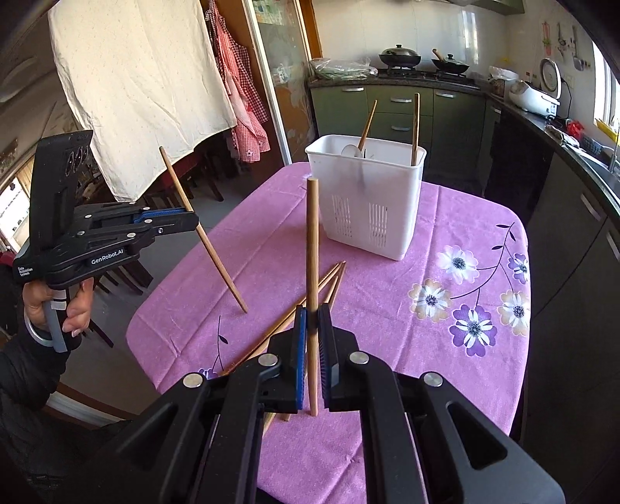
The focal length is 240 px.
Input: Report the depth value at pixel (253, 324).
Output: about 31.2 cm
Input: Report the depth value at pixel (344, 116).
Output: about 153.1 cm
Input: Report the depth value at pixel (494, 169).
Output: about 108.9 cm
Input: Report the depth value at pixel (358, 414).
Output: about 21.1 cm
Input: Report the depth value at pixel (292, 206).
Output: about 47.6 cm
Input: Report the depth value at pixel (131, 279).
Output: about 142.8 cm
